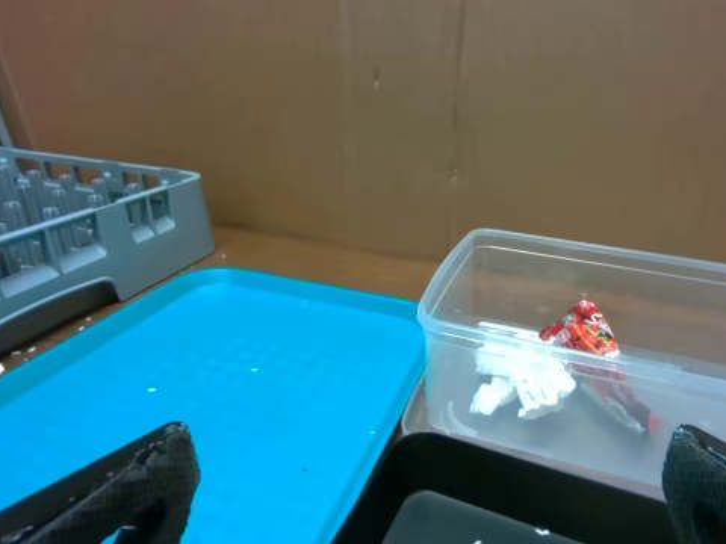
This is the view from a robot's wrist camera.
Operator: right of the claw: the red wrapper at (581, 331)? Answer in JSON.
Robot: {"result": true}
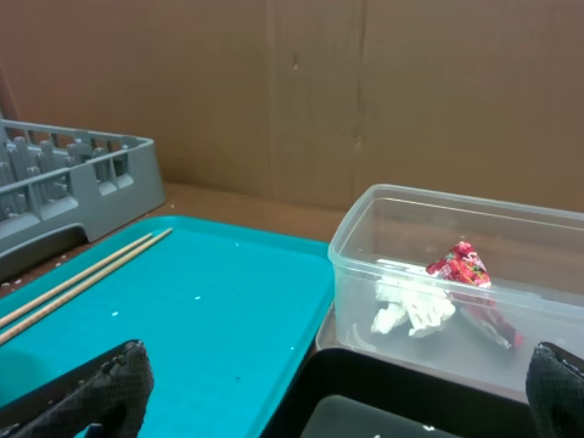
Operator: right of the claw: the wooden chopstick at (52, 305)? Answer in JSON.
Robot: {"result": false}
